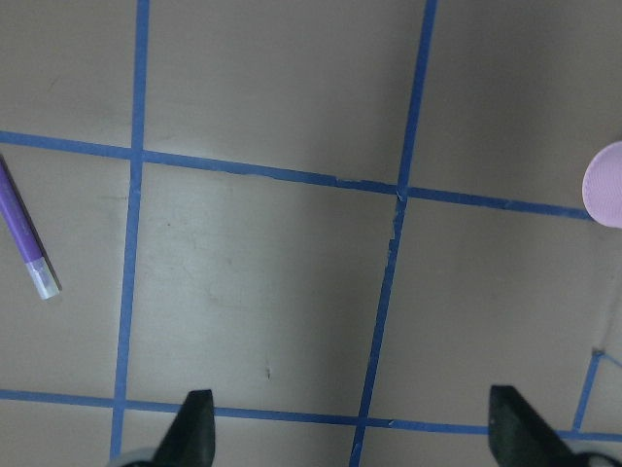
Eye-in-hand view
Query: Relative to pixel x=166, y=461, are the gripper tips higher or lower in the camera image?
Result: higher
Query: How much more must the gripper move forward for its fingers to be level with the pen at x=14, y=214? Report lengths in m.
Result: 0.228
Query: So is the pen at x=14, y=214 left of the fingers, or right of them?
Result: left
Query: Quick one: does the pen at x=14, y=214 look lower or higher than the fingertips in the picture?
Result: higher
